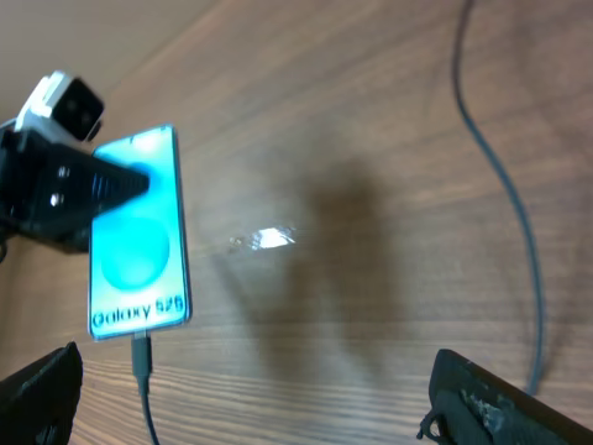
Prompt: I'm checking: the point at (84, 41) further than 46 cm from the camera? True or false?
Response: true

